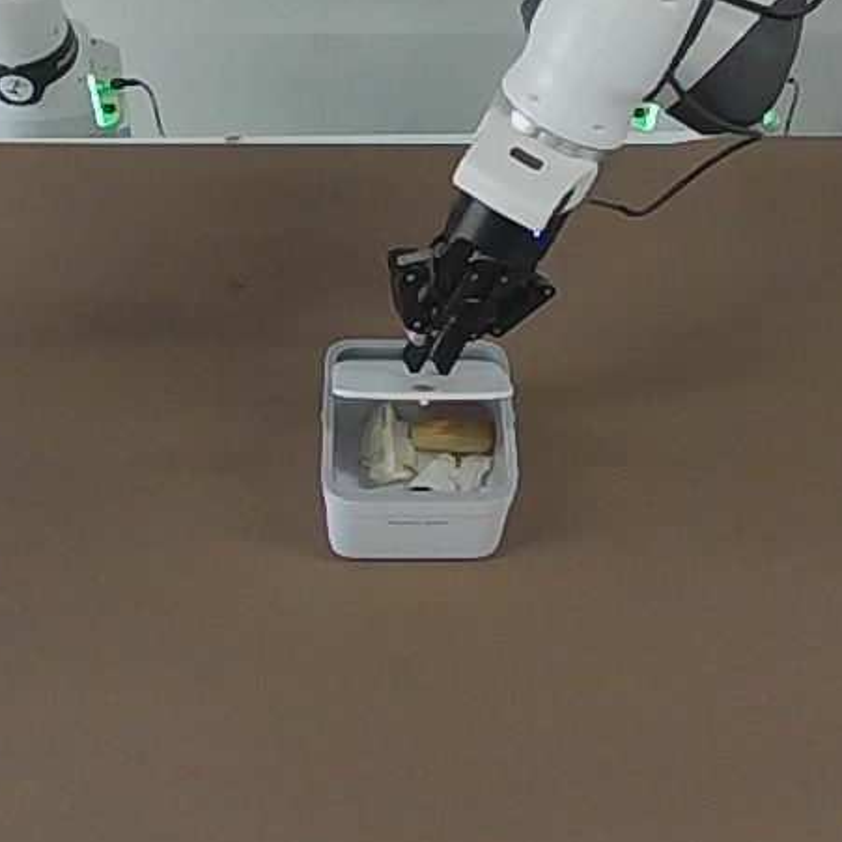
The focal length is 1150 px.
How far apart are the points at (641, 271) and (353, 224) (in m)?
0.294
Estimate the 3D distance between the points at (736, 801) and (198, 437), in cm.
52.6
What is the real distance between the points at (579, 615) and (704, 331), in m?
0.327
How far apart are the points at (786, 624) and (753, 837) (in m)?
0.174
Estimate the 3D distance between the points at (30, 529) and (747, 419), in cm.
63.8
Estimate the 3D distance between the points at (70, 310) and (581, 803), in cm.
63.8
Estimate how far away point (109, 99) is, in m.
1.392
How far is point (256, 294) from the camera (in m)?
1.116
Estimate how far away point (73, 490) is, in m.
0.987
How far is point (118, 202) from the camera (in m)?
1.182
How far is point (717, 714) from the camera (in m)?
0.882
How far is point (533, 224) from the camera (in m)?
0.689
